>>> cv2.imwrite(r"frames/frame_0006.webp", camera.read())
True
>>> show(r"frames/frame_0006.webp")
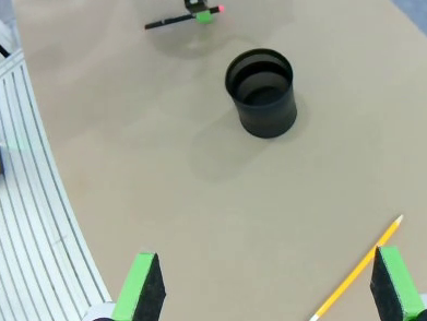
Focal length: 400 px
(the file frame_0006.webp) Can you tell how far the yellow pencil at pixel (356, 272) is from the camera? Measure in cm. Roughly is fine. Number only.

45

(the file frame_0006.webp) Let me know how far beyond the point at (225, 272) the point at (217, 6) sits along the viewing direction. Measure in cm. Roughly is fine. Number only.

12

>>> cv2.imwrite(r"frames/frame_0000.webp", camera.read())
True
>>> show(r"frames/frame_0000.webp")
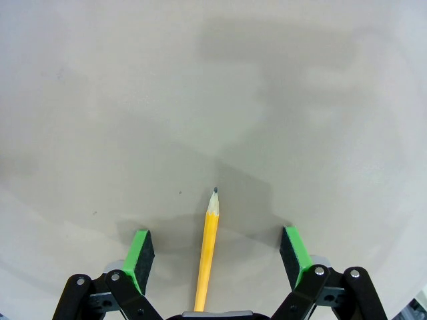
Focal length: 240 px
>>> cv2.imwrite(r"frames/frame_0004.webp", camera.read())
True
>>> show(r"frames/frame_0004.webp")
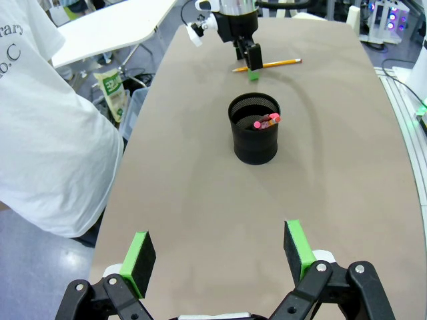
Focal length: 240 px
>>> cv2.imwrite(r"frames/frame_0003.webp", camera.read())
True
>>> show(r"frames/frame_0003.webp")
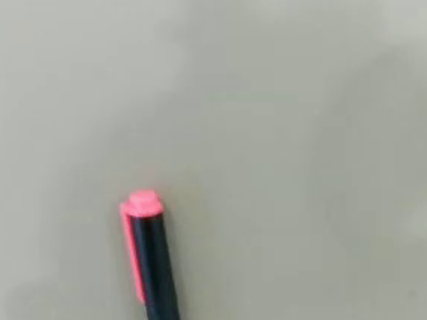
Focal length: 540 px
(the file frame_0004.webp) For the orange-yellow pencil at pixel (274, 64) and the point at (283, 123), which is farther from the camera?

orange-yellow pencil at pixel (274, 64)

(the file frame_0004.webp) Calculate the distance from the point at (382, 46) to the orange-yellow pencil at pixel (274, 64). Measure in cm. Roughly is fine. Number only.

223

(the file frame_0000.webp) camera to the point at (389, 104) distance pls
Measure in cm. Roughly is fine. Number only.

12

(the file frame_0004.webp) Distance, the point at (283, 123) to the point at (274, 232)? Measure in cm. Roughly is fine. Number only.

22

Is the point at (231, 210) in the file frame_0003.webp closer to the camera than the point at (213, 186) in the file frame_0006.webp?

yes

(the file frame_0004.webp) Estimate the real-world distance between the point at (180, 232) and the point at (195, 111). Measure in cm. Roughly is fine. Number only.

27

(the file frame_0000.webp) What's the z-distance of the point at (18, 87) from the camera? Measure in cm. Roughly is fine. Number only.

11

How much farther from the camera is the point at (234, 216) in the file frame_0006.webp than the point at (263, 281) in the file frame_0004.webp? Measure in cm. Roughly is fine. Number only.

19

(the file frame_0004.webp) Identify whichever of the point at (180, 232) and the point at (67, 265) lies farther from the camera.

point at (67, 265)

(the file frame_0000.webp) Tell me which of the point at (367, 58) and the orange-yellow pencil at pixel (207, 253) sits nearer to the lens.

point at (367, 58)

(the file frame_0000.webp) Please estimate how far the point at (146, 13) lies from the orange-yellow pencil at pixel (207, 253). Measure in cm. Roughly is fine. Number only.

14

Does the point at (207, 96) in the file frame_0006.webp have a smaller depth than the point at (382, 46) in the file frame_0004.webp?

yes

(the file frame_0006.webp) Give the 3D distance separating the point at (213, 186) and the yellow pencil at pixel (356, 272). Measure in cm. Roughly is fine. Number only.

22

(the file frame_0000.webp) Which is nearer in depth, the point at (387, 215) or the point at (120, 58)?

point at (120, 58)

